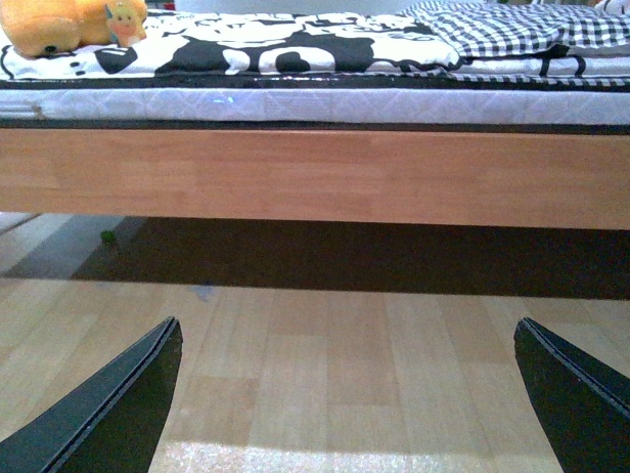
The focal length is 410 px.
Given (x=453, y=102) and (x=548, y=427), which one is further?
(x=453, y=102)

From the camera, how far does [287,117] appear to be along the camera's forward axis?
70.6 centimetres

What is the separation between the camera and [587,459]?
0.078 m

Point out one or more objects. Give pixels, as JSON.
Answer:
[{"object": "toy", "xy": [66, 22]}]

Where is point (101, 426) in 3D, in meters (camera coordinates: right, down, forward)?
(-0.037, 0.033, 0.068)

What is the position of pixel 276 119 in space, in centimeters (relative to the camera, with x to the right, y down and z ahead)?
(-6.7, -20.3, 70.7)

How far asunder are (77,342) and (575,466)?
37.28 inches

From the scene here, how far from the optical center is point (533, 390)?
3.65 inches

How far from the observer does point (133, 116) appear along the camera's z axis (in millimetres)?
717

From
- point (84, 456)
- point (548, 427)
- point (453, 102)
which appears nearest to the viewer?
point (84, 456)

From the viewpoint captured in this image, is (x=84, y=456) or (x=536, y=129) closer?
(x=84, y=456)

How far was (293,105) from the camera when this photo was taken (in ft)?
2.283

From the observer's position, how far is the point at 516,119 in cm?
68.7

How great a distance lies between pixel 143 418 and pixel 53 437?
0.021 m

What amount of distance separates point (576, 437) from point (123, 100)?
0.782 metres

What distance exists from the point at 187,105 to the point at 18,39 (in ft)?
1.204

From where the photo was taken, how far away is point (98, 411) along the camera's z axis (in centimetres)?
6.8

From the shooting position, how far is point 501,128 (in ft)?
2.268
